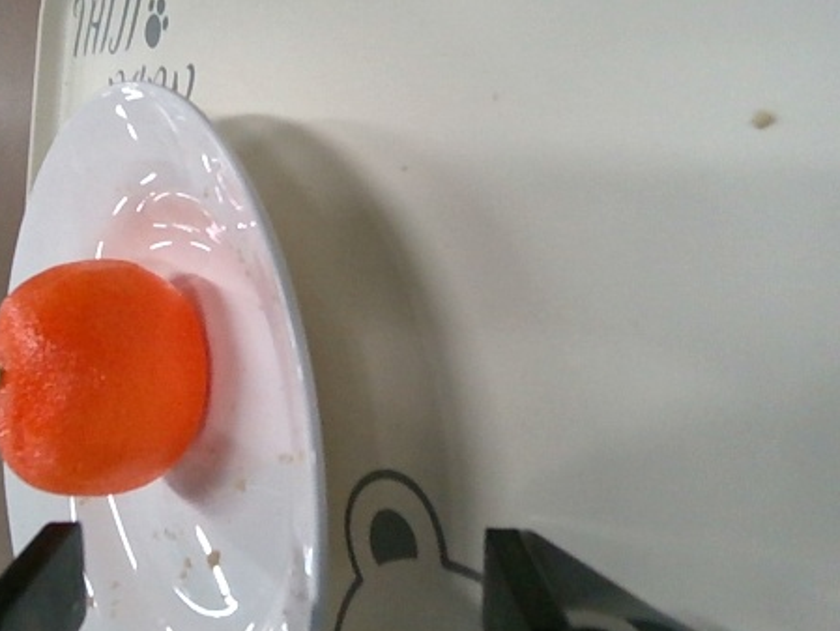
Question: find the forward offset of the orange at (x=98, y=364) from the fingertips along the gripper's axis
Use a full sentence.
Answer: The fingertips would come level with the orange at (x=98, y=364) after a forward move of 4.1cm.

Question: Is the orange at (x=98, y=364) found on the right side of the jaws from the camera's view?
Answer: no

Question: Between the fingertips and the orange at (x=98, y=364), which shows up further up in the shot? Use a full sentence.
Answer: In the shot, the orange at (x=98, y=364) appears further up.

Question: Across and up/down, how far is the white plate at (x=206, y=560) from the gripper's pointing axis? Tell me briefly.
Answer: The gripper should go 2.9cm left and 3.2cm down.

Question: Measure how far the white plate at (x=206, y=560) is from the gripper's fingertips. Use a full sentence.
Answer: The distance from the fingertips to the white plate at (x=206, y=560) is 7.0cm.

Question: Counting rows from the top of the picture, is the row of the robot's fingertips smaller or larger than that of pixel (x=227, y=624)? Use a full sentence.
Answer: The row number is smaller for the robot's fingertips.

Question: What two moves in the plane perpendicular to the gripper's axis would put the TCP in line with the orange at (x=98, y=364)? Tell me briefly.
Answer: It's 5.5cm left and 3.3cm up.

